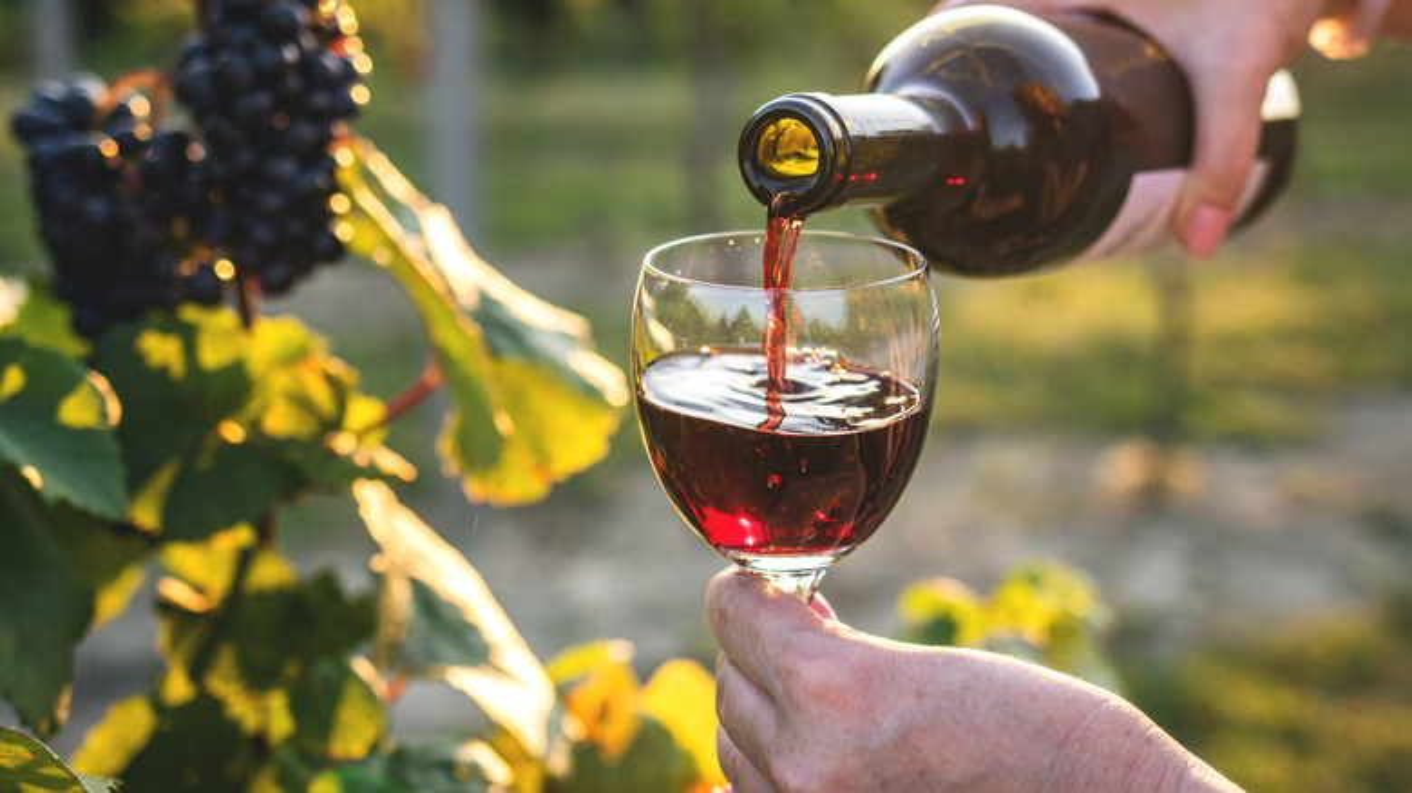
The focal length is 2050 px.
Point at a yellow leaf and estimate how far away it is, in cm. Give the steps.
Position in the image: (477, 603)
Endpoints: (368, 480), (549, 752)
Span in pixels = √((549 − 368)² + (752 − 480)²) = 327 px
True span ≈ 9.8 cm
Depth = focal length × true span / span in pixels = 2050 × 9.8 / 327 = 61.4 cm
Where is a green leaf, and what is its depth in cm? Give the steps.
Position in the image: (491, 348)
Endpoints: (361, 149), (574, 471)
Span in pixels = √((574 − 361)² + (471 − 149)²) = 386 px
True span ≈ 11.9 cm
Depth = focal length × true span / span in pixels = 2050 × 11.9 / 386 = 63.2 cm
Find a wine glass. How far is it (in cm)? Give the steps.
Position in the image: (791, 415)
Endpoints: (791, 592), (799, 238)
Span in pixels = √((799 − 791)² + (592 − 238)²) = 354 px
True span ≈ 9.1 cm
Depth = focal length × true span / span in pixels = 2050 × 9.1 / 354 = 52.7 cm
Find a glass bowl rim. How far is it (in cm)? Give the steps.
Position in the image: (806, 232)
Endpoints: (643, 257), (925, 261)
Span in pixels = √((925 − 643)² + (261 − 257)²) = 282 px
True span ≈ 7.2 cm
Depth = focal length × true span / span in pixels = 2050 × 7.2 / 282 = 52.3 cm
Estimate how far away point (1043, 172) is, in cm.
63.7
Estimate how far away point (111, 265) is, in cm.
56.1
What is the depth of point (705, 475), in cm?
52.3
